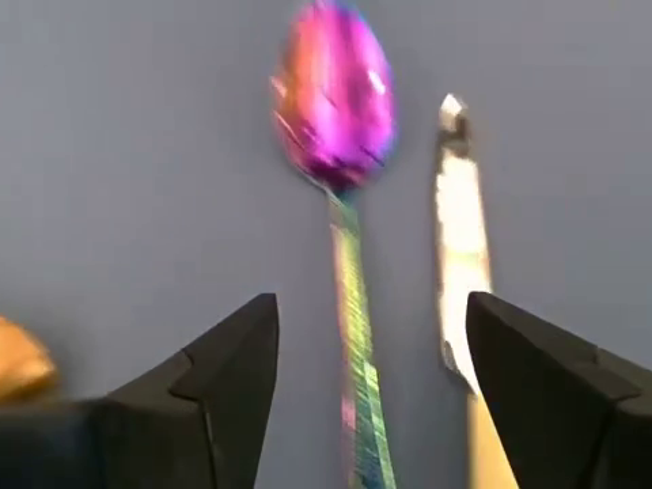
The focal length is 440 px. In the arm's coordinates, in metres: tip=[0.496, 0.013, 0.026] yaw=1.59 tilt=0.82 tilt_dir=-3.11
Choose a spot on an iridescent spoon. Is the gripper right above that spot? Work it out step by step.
Iridescent spoon: at (333, 88)
Where the gripper would land: (362, 344)
Error right in the image ≈ -0.008 m
Error up in the image ≈ 0.076 m
Image right, in the arm's axes = (cos(yaw), sin(yaw)) = (cos(1.59), sin(1.59)) = (-0.019, 1.000)
Image up, in the arm's axes = (-sin(yaw), cos(yaw)) = (-1.000, -0.019)
Move = error right × image right + error up × image up = -0.008 × (-0.019, 1.000) + 0.076 × (-1.000, -0.019) = (-0.076, -0.009) m
New position = tip + move = (0.496, 0.013) + (-0.076, -0.009) = (0.420, 0.004) m
Distance to move = √((-0.076)² + (-0.009)²) = 0.077 m
Lined up (within 0.02 m)? 0.077 ≥ 0.02, so no
